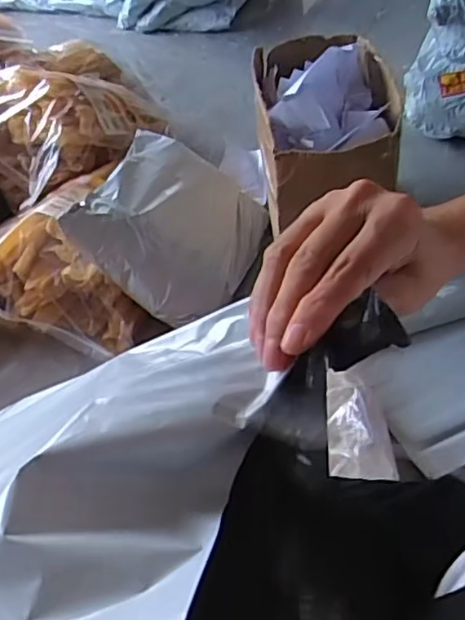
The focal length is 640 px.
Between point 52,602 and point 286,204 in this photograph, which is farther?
point 286,204

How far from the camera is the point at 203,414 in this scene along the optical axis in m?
0.28

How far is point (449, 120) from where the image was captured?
1.32 metres

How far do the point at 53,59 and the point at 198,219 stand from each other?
2.309ft

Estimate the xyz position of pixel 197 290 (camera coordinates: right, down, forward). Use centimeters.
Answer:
(-5.7, -3.3, 104.4)

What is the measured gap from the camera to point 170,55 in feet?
5.78

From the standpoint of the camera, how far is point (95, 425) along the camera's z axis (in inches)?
11.11

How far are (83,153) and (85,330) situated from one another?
1.227 feet

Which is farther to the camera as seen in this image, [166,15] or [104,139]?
[166,15]

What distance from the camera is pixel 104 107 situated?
4.138 feet

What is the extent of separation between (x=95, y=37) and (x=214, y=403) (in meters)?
1.94

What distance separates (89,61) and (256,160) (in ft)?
1.67

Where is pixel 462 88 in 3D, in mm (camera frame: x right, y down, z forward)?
(479, -462, 1297)

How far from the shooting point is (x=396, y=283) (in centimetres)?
30.3

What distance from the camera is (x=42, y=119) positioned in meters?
1.19

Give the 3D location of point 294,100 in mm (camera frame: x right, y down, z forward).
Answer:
(96, -326, 979)

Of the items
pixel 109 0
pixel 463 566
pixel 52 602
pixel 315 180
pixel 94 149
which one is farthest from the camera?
pixel 109 0

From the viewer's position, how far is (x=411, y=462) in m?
0.91

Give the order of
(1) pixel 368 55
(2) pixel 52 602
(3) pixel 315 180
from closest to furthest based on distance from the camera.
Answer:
(2) pixel 52 602, (3) pixel 315 180, (1) pixel 368 55

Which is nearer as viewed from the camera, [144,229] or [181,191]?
[144,229]

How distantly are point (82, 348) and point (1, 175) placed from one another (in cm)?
41.8

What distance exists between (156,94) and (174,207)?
810mm

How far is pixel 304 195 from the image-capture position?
965 mm
